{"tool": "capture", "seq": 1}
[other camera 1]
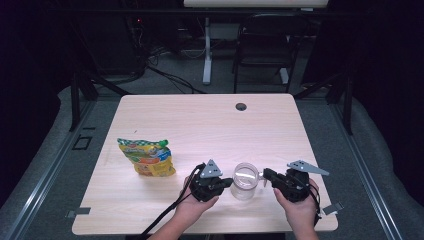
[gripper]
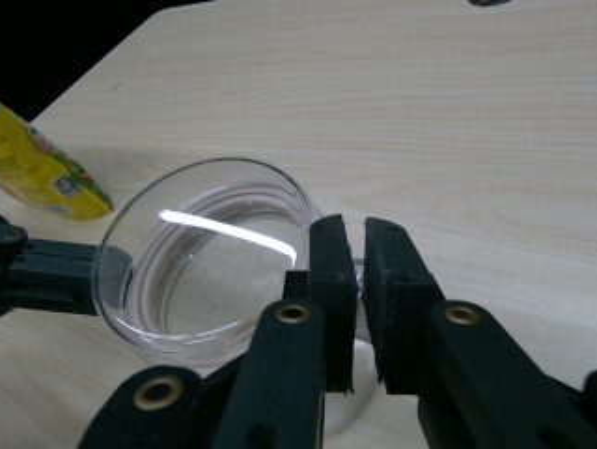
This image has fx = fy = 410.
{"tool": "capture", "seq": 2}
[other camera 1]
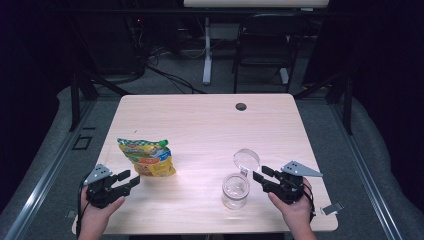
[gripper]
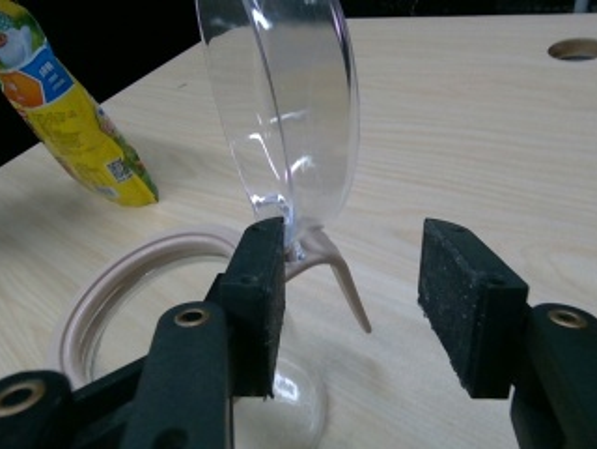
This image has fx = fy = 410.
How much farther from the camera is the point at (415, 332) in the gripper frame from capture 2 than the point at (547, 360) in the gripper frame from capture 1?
3.4cm

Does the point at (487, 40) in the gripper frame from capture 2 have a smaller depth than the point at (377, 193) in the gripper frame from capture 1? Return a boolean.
False

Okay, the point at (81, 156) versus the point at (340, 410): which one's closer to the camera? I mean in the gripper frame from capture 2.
The point at (340, 410)

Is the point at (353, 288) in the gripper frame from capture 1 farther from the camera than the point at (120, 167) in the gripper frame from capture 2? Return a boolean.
False

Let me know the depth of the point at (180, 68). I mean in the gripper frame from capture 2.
~59.9cm

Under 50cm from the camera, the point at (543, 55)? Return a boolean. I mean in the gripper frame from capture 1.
True

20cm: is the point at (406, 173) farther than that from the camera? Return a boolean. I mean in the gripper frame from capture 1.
True

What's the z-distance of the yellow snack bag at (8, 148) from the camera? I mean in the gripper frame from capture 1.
~30.6cm

